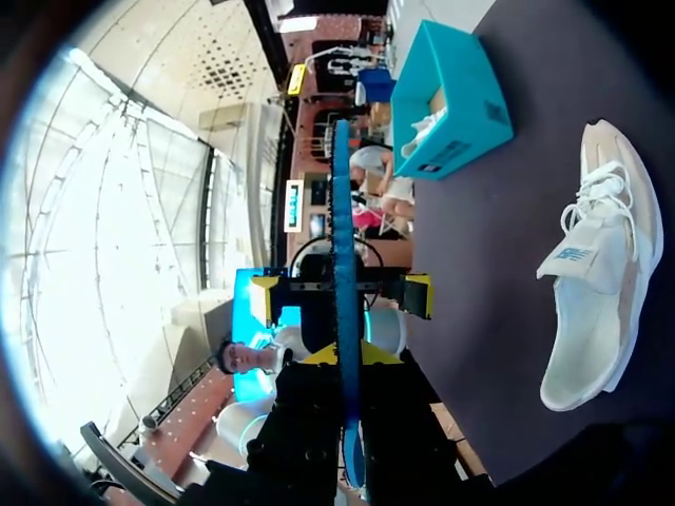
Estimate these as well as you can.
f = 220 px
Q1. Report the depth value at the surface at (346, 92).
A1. ~531.0 centimeters

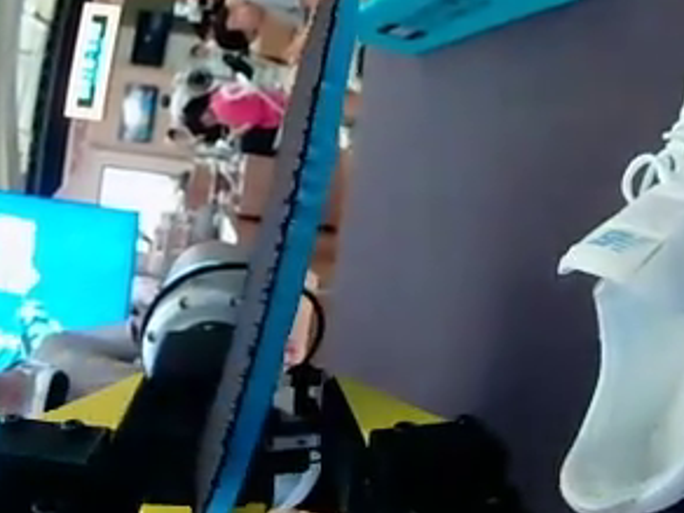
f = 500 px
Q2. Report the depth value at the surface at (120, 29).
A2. ~584.3 centimeters

